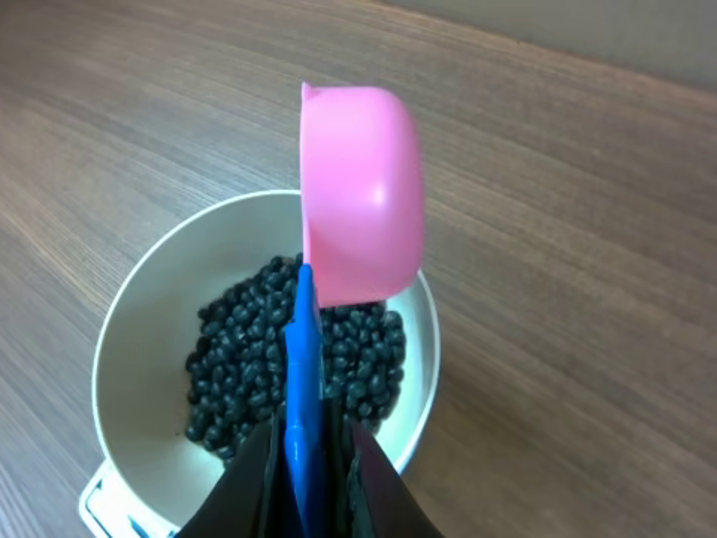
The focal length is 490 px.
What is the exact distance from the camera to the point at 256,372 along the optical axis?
0.261 meters

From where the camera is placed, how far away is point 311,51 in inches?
17.80

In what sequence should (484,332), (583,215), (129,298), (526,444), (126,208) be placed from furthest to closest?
(126,208)
(583,215)
(484,332)
(526,444)
(129,298)

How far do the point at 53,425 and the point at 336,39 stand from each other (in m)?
0.405

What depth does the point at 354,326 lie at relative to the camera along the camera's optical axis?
26.5 cm

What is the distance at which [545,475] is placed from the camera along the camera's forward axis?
272 millimetres

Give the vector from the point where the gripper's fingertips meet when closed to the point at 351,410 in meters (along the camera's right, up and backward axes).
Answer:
(0.005, -0.038, -0.157)

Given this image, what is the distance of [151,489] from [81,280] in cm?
24.0

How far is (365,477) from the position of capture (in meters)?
0.070

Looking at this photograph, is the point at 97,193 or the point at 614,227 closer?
the point at 614,227

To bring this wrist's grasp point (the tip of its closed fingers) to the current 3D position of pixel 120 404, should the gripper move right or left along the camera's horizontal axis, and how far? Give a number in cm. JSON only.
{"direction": "left", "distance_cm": 11.1}

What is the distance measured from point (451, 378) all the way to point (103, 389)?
0.196 m

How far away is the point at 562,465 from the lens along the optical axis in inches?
10.74

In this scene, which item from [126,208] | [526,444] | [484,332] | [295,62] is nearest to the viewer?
[526,444]

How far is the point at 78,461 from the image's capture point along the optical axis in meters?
0.316

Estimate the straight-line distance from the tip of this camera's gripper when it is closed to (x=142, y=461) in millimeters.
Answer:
169

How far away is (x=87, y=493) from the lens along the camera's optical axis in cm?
28.9

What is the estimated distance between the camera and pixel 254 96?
0.440m

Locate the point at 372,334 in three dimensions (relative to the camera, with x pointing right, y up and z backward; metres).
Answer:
(0.007, -0.035, -0.265)

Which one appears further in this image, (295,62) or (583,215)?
(295,62)

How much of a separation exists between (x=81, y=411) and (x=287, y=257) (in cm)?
19.6

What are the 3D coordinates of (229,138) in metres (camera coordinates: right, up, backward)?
(-0.115, 0.117, -0.423)

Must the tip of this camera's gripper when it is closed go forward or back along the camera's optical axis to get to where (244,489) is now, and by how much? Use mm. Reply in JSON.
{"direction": "back", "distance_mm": 30}

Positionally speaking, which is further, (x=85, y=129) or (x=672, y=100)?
(x=85, y=129)

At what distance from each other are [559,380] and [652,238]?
11.1 cm

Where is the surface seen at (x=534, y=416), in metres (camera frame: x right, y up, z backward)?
(0.099, -0.084, -0.286)

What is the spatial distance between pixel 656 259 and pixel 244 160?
0.308m
